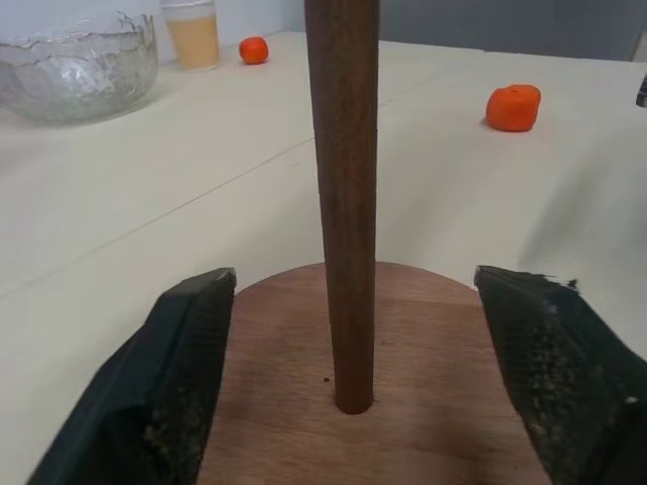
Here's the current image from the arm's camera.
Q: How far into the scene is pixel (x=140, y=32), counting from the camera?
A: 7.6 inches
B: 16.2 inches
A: B
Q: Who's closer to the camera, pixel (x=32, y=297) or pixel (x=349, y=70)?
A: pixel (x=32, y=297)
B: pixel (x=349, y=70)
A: B
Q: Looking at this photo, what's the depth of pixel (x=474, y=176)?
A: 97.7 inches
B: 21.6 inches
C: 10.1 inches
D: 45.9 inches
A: C
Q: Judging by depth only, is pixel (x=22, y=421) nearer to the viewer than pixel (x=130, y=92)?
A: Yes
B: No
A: A
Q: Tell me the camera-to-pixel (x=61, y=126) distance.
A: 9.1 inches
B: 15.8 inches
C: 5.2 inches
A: B
